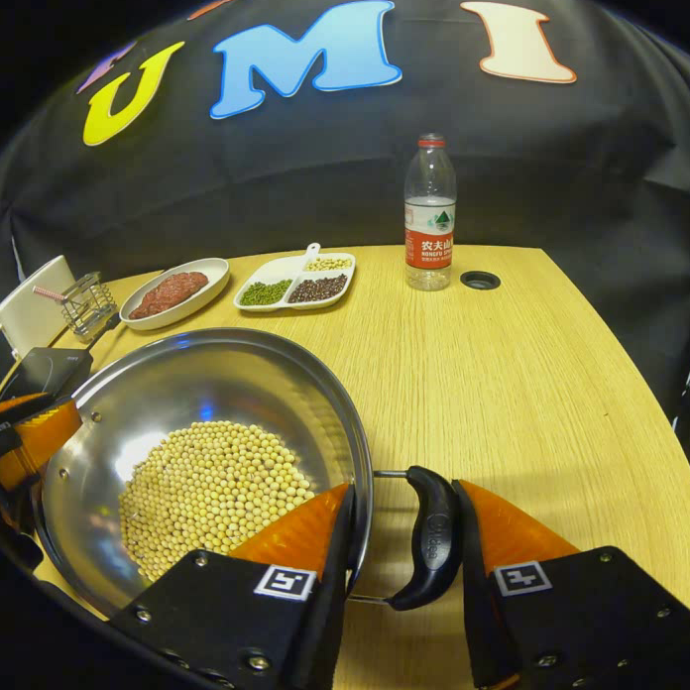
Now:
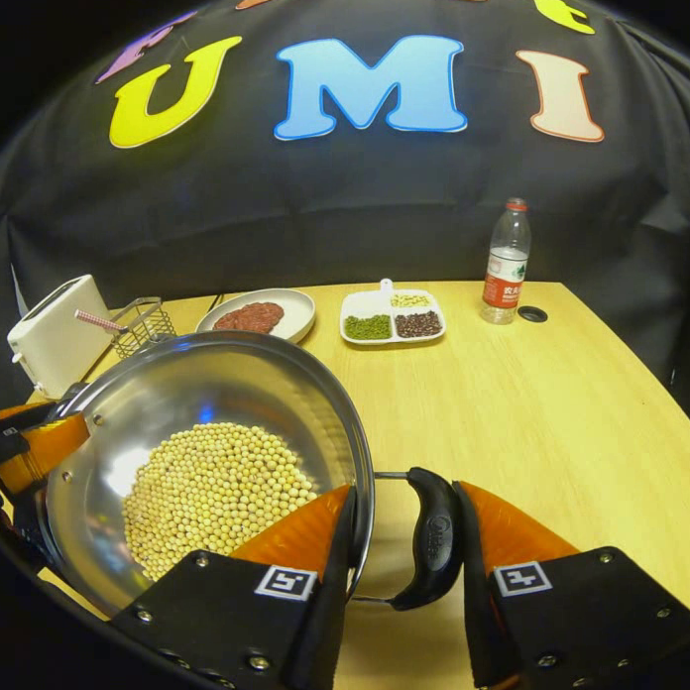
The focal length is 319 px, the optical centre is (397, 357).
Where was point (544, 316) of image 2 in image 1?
[496, 284]
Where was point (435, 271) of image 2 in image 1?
[378, 234]
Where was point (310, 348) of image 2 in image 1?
[210, 317]
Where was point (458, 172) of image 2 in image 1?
[393, 124]
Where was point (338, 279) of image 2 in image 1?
[277, 247]
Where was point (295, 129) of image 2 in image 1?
[228, 107]
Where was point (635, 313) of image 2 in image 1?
[644, 290]
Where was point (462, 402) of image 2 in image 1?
hidden
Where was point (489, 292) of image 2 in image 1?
[408, 250]
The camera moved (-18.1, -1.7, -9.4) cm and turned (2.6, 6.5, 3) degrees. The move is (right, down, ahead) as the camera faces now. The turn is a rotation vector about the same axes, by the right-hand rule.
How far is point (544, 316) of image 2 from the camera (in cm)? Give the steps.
Match in image 1: (496, 284)
Lens distortion: too large to triangulate
Depth by eye ≈ 51.8 cm
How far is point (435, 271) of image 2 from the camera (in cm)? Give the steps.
Match in image 1: (378, 234)
Lens distortion: too large to triangulate
Depth by eye ≈ 61.4 cm
